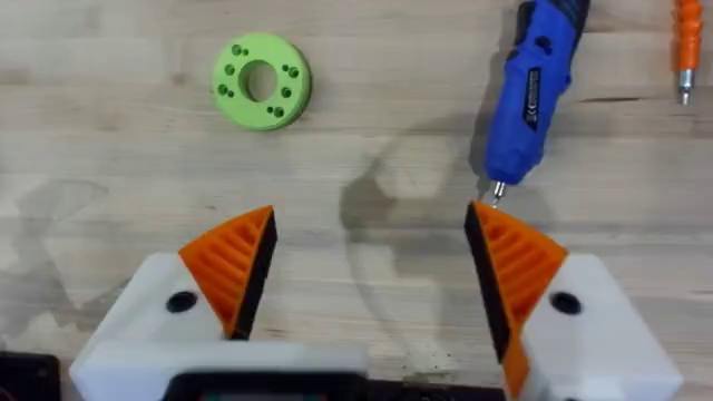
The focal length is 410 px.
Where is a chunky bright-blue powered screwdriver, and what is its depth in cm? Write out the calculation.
Location: (550, 18)
Edge pixels: (502, 93), (555, 106)
Size in the image = √((555 − 502)² + (106 − 93)²) = 55 px
Real size ≈ 4.4 cm
Depth = focal length × real size / size in the image = 410 × 4.4 / 55 = 32.8 cm
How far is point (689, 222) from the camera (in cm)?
36.4
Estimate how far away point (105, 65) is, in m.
0.409
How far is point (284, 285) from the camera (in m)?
0.411
